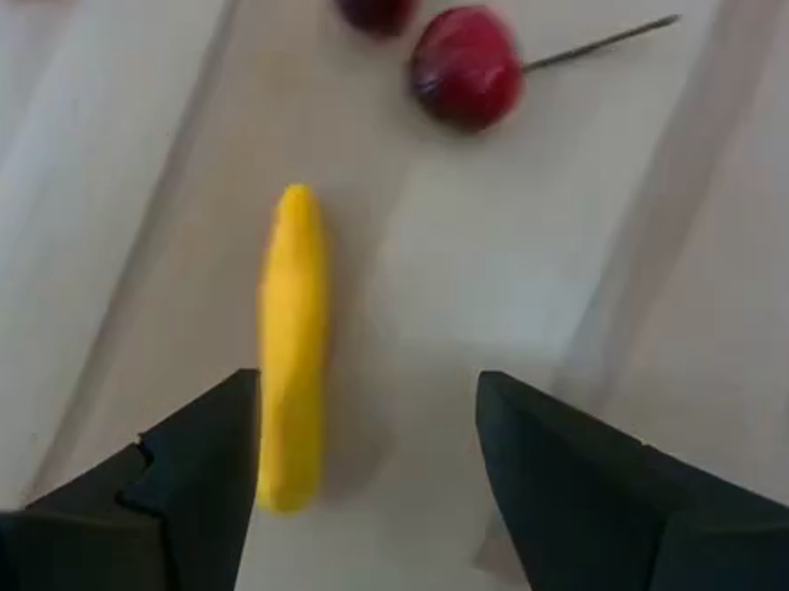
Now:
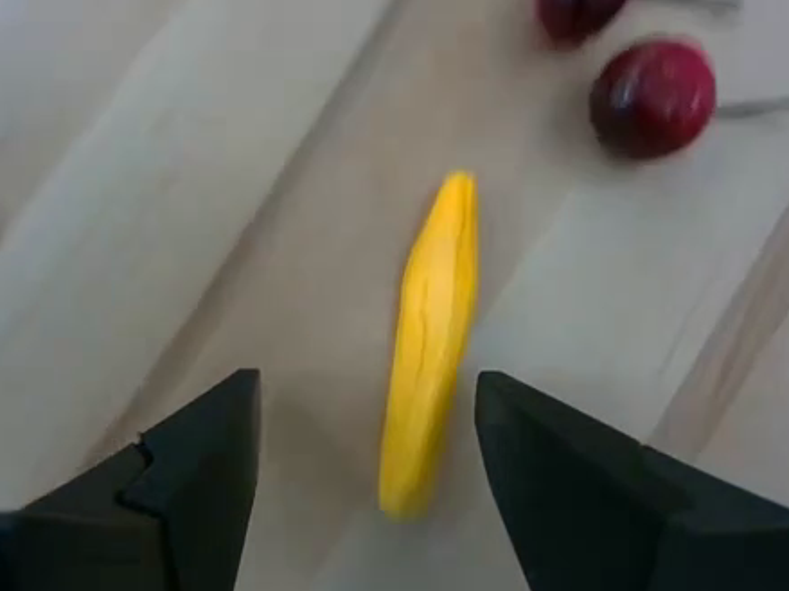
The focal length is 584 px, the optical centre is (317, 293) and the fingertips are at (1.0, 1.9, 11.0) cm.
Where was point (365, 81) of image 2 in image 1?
[208, 114]
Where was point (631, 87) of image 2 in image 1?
[435, 67]
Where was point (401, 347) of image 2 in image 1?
[266, 358]
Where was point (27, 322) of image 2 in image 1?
out of view
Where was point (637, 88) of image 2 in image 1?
[440, 68]
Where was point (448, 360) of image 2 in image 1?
[304, 363]
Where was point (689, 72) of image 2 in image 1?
[484, 42]
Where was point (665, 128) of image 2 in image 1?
[475, 97]
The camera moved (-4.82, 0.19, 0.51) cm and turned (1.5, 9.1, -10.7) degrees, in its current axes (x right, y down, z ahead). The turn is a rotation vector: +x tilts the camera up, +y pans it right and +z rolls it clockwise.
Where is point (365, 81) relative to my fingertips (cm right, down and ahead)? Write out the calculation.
Match in image 1: (208, 114)
Lens distortion: small
Without the rotation = (208, 114) rotated by (-1.5, -9.1, 10.7) degrees = (146, 98)
Parallax in x = 146 - 365 = -219 px
Pixels from centre = 146 - 317 = -171 px
Depth = (focal length × move right - pixels from centre × move ahead) / parallax = (584 × (-4.82) - (-171) × 0.51) / (-219) = (-2814.88 - (-87.21)) / (-219) = -2727.67 / (-219) = 12.5 cm
Right of the camera = (x - centre x) × depth / focal length = (365 - 317) × 12.5 / 584 = 1.0 cm
Down from the camera = (y - centre y) × depth / focal length = (81 - 293) × 12.5 / 584 = -4.5 cm
Offset = (right, down, depth) - fingertips = (1.0, -4.5, 12.5) - (1.0, 1.9, 11.0) = (0.0, -6.4, 1.5) cm
Is that point where the fingertips would close? no
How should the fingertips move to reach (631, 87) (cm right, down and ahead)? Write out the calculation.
Match in image 1: (435, 67)
Lens distortion: small
Without the rotation = (435, 67) rotated by (-1.5, -9.1, 10.7) degrees = (377, 106)
Parallax in x = 377 - 631 = -254 px
Pixels from centre = 377 - 317 = 60 px
Depth = (focal length × move right - pixels from centre × move ahead) / parallax = (584 × (-4.82) - 60 × 0.51) / (-254) = (-2814.88 - 30.6) / (-254) = -2845.48 / (-254) = 11.2 cm
Right of the camera = (x - centre x) × depth / focal length = (631 - 317) × 11.2 / 584 = 6.0 cm
Down from the camera = (y - centre y) × depth / focal length = (87 - 293) × 11.2 / 584 = -4.0 cm
Offset = (right, down, depth) - fingertips = (6.0, -4.0, 11.2) - (1.0, 1.9, 11.0) = (5.0, -5.9, 0.2) cm
Is that point where the fingertips would close? no
